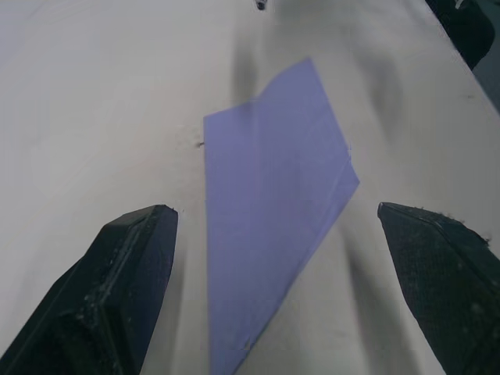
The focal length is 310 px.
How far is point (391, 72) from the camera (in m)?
0.20
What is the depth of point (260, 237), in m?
0.13
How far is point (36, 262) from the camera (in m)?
0.14
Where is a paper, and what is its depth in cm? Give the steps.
Pixel: (273, 219)
Edge pixels: (207, 218), (338, 215)
Size in the image = sqrt((338 - 207)^2 + (218 - 215)^2) = 131 px
Actual size: about 5.9 cm
Depth = focal length * actual size / size in the image = 310 * 5.9 / 131 = 14.0 cm
